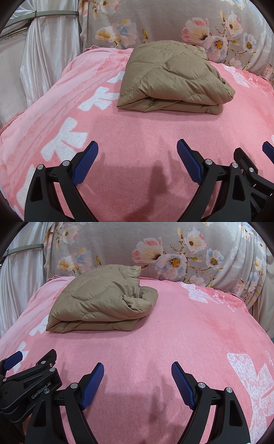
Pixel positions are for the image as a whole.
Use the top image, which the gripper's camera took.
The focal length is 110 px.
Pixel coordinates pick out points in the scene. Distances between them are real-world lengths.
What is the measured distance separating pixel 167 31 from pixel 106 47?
431mm

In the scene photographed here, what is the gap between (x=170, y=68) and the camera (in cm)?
18.2

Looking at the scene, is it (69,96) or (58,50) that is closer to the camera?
(69,96)

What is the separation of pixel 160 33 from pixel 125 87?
1.741ft

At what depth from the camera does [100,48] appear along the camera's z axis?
0.573m

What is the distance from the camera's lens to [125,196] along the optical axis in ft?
0.320

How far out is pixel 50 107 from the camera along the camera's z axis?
10.23 inches

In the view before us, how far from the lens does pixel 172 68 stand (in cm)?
18.1

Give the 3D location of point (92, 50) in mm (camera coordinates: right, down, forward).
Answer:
(-290, -393, 555)

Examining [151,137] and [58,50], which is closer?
[151,137]

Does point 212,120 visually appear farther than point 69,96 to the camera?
No

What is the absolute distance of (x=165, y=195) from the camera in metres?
0.095

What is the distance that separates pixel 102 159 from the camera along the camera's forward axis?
14.1 centimetres

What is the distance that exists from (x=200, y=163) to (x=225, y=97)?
15.9cm

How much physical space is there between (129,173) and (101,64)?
50.6 cm

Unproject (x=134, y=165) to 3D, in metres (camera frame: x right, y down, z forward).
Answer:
(-0.003, 0.077, 0.135)

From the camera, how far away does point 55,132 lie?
17.9 centimetres
